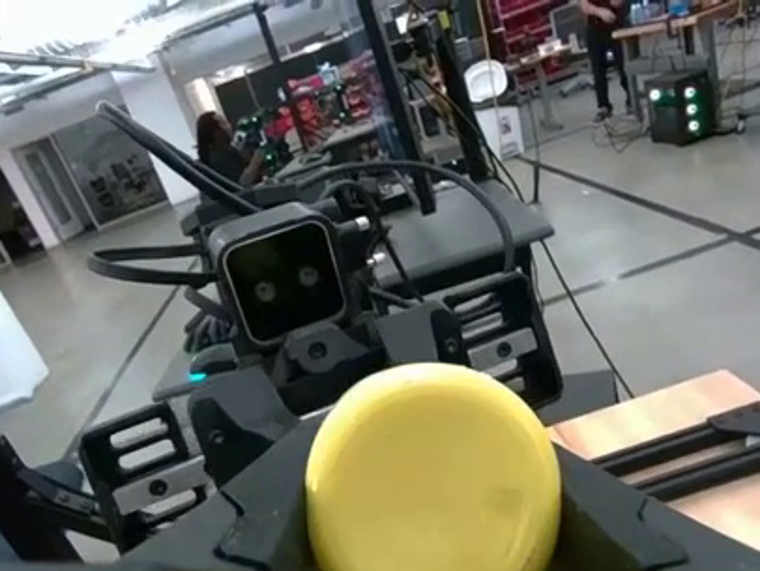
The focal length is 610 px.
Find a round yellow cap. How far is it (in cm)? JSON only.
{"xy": [433, 468], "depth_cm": 7.6}
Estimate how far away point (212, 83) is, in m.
5.28
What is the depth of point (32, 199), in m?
5.56
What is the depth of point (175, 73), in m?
5.22
